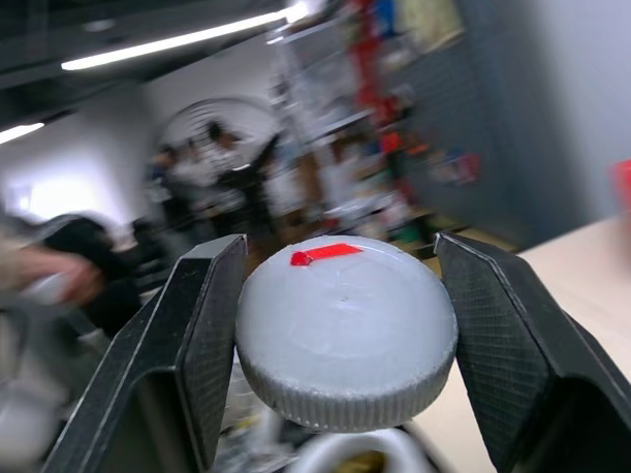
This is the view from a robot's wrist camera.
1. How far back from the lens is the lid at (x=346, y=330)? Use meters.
The depth is 0.080 m.
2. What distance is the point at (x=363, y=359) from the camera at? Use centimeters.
I'd estimate 7.4 cm.
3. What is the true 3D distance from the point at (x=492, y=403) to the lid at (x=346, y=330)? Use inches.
Around 1.1 in, point to point.
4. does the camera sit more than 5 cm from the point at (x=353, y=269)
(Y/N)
Y
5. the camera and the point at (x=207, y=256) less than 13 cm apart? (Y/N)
Y
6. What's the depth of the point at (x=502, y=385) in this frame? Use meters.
It's roughly 0.066 m from the lens.
